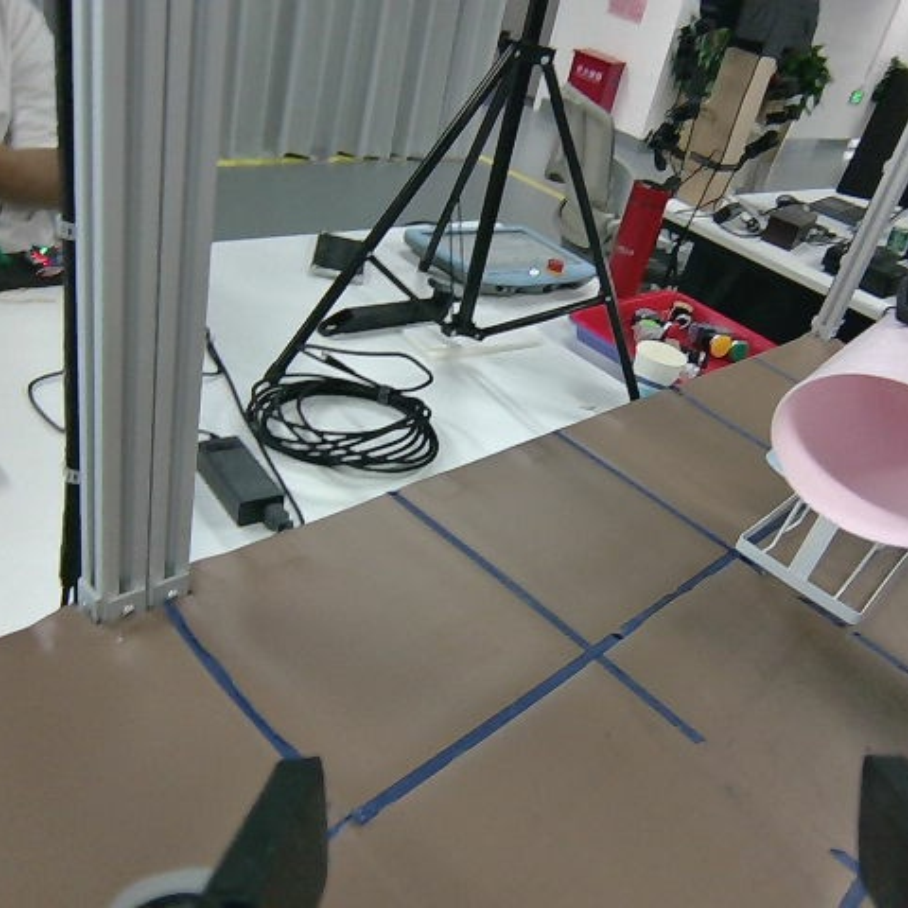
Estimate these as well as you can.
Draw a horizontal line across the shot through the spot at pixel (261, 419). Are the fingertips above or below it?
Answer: The fingertips appear below the spot at pixel (261, 419) in the shot.
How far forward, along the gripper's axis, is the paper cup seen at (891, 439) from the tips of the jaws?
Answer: Roughly 244 millimeters ahead of the tips.
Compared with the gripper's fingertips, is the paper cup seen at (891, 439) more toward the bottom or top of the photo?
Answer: The paper cup seen at (891, 439) is closer to the top edge than the gripper's fingertips.
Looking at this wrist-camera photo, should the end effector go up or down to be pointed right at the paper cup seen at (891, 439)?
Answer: The answer is up.
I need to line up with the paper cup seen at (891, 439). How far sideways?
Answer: Around 148 millimeters to the right.
